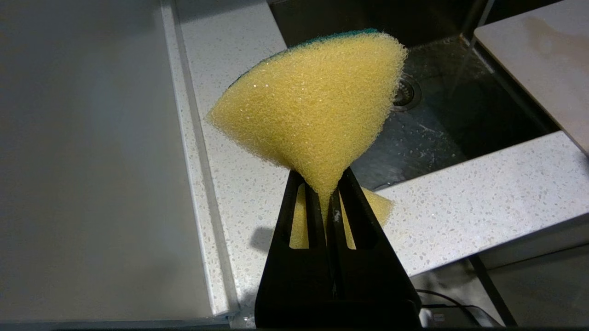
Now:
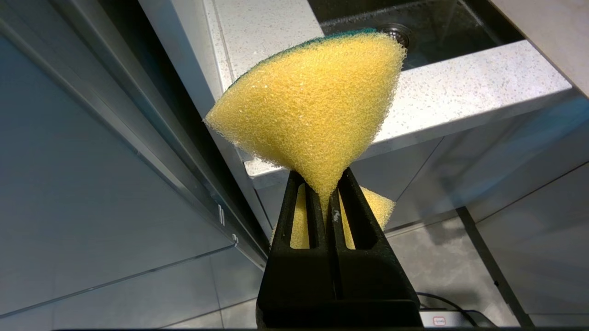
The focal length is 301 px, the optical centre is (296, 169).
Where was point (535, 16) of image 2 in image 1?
[568, 97]
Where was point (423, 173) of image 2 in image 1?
hidden
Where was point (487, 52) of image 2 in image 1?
[516, 148]
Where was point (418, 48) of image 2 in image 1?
[425, 100]
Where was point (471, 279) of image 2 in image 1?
out of view
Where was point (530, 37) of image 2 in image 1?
[565, 126]
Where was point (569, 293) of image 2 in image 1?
out of view
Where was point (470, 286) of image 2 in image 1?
out of view
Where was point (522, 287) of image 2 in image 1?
out of view
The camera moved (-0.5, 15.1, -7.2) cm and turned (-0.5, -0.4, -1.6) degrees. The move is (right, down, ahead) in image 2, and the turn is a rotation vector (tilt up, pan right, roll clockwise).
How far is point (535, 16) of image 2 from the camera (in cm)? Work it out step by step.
Same point in image 1: (568, 97)
Lens distortion: small
Corrected for the turn = (568, 97) rotated by (0.5, 0.4, 1.6) degrees = (574, 101)
Shift in y = 101 − 16 = 85 px
Pixels from centre = 101 − 169 = -68 px
Depth = (focal length × move down − pixels from centre × move ahead) / shift = (301 × 15.1 − (-68) × (-7.2)) / 85 = (4545.1 − 489.6) / 85 = 4055.5 / 85 = 47.7 cm
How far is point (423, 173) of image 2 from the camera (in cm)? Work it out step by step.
Same point in image 1: hidden, so can't triangulate
Depth by eye ≈ 57.5 cm
